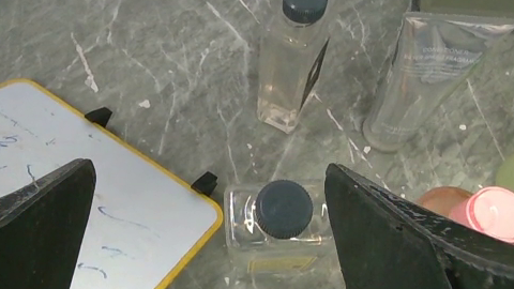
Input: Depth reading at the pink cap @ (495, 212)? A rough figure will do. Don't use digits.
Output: two hundred twenty-five millimetres
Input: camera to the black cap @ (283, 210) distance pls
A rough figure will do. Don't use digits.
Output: two hundred fifty-six millimetres
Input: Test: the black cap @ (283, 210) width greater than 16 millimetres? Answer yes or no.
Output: yes
